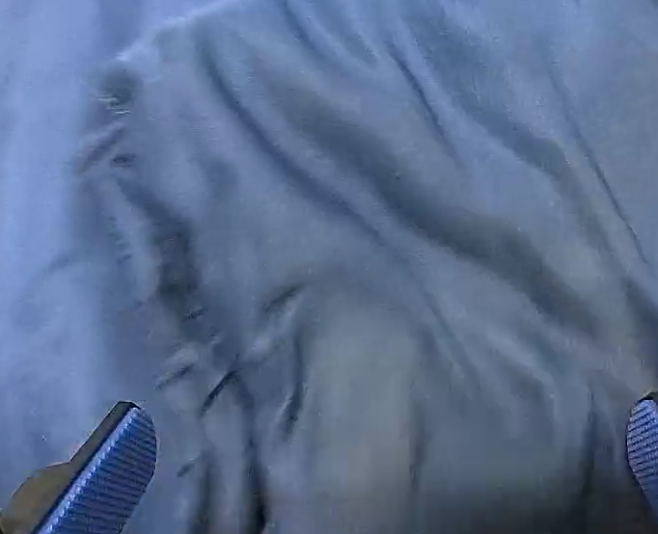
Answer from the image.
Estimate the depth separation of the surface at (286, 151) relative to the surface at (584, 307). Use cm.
4cm.
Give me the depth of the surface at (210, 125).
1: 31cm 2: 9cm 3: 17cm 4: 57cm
3
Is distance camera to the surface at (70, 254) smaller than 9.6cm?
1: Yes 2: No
2
